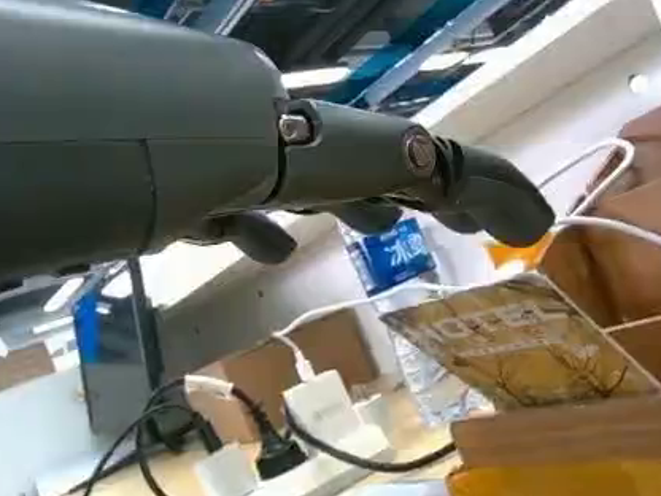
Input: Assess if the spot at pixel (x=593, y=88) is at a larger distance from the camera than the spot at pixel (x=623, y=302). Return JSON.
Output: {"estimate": true}
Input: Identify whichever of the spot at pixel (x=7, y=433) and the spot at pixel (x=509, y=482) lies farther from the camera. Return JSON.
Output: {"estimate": "spot at pixel (x=7, y=433)"}
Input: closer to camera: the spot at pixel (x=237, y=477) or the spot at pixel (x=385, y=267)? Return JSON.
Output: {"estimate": "spot at pixel (x=237, y=477)"}
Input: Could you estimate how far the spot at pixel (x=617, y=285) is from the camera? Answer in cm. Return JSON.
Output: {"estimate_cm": 27.1}
